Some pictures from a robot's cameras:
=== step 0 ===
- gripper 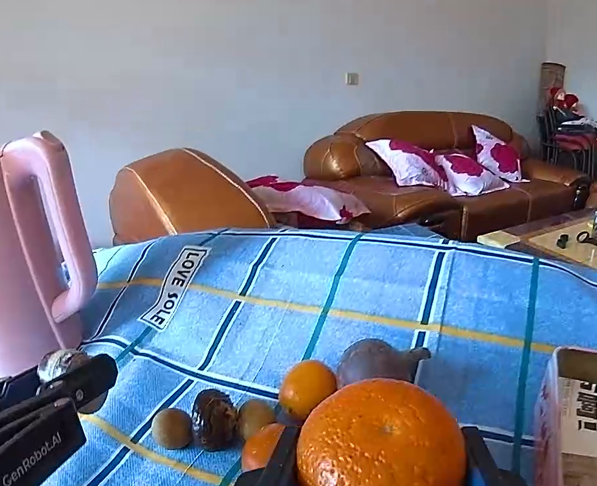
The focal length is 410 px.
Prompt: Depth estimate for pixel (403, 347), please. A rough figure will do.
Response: around 27 centimetres

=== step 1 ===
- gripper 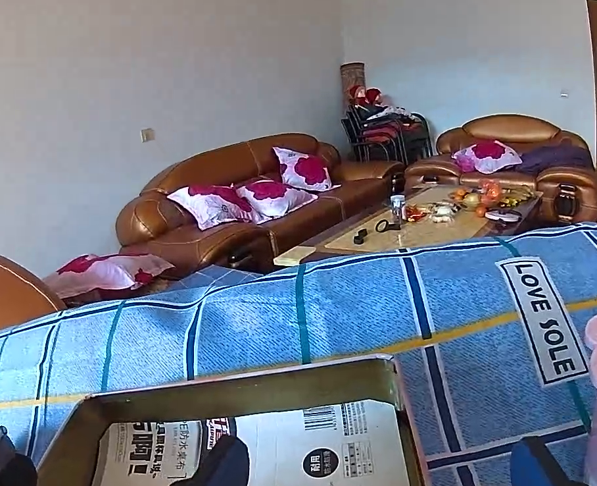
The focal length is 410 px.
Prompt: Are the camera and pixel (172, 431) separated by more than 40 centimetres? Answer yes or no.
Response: no

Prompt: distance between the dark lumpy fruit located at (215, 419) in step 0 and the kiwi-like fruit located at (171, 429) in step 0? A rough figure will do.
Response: around 3 centimetres

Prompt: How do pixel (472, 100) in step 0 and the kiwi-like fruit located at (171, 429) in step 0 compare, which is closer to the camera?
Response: the kiwi-like fruit located at (171, 429) in step 0

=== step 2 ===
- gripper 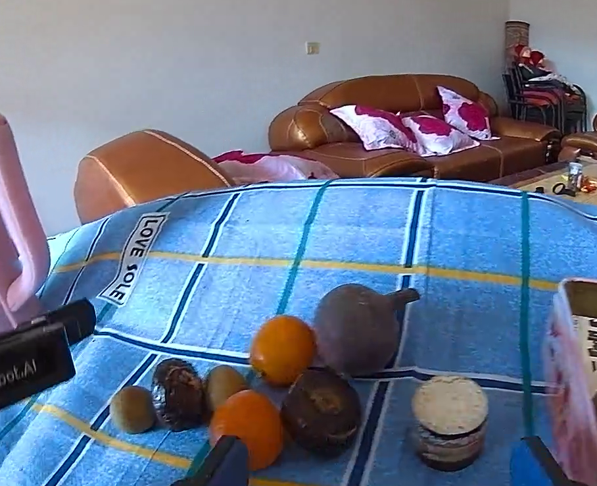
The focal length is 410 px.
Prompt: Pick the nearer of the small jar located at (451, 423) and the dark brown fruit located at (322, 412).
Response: the small jar

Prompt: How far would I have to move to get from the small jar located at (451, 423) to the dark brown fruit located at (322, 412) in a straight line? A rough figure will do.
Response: around 6 centimetres

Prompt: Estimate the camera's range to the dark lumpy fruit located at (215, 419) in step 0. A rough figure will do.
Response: around 21 centimetres

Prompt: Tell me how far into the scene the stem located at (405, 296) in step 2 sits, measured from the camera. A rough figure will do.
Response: around 20 centimetres

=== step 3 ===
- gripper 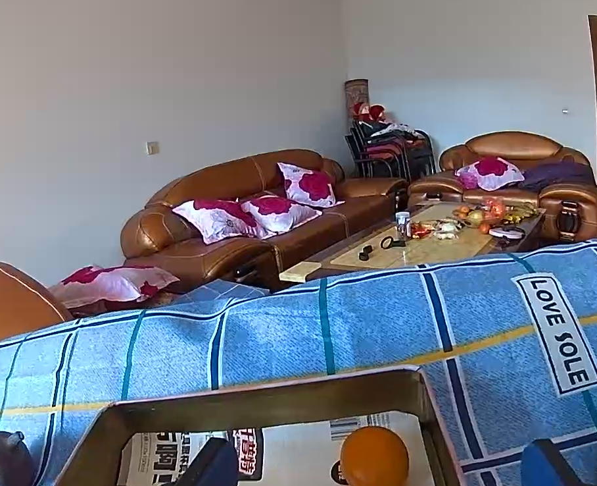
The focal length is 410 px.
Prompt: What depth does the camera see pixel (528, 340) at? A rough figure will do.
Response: around 22 centimetres

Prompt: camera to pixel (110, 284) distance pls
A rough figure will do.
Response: around 135 centimetres

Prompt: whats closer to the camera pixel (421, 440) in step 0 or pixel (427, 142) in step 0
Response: pixel (421, 440) in step 0

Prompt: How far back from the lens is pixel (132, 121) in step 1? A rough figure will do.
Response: around 249 centimetres

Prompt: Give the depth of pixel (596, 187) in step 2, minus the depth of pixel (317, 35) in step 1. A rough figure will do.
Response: -247 centimetres

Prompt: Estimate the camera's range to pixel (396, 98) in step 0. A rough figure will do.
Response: around 278 centimetres

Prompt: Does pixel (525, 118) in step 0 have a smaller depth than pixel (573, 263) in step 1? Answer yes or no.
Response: no

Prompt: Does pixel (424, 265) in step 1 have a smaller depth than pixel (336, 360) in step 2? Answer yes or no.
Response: no

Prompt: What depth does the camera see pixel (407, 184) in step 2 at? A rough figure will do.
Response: around 30 centimetres

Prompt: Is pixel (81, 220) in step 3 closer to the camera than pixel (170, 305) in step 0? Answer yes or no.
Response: no

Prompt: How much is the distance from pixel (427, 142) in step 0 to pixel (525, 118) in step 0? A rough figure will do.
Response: around 174 centimetres

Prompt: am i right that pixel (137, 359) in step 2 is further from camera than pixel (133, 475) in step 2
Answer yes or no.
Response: yes

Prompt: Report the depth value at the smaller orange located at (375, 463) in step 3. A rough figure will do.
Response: around 16 centimetres

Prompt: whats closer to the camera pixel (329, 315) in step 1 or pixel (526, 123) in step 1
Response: pixel (329, 315) in step 1

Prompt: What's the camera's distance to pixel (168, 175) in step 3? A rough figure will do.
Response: around 272 centimetres

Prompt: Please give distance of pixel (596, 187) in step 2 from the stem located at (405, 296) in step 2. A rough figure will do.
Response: around 171 centimetres

